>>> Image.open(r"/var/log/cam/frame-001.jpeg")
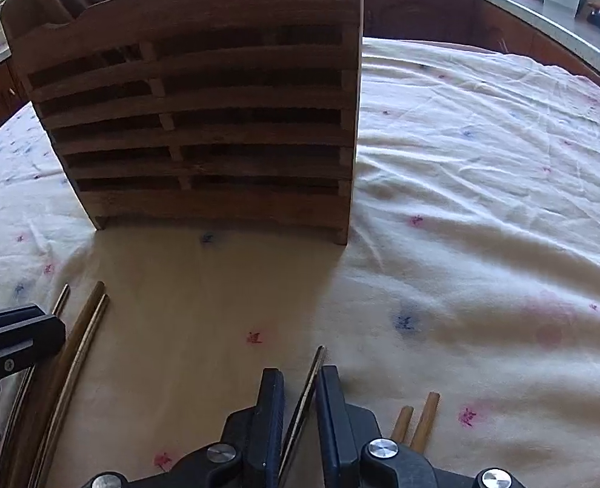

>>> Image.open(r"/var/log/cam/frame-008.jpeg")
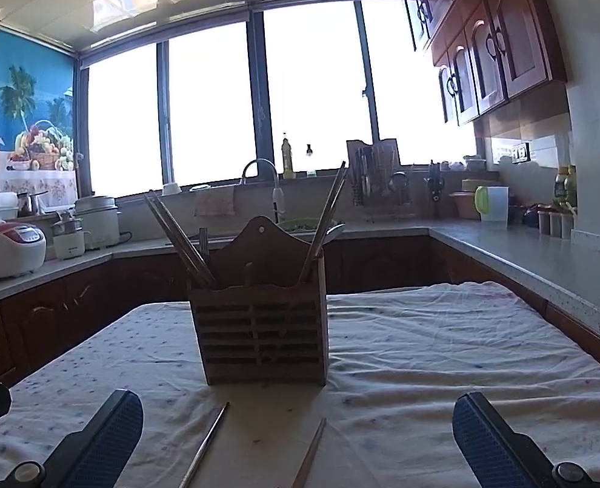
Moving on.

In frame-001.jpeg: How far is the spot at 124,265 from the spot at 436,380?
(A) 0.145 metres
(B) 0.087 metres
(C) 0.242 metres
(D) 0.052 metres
A
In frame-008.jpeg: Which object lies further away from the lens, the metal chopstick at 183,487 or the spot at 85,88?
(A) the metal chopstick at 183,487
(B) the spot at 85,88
B
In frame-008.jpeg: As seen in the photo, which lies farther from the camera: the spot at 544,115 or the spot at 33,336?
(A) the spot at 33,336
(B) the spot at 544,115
B
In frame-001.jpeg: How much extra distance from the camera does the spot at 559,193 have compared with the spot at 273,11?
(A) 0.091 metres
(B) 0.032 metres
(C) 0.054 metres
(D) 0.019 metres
A
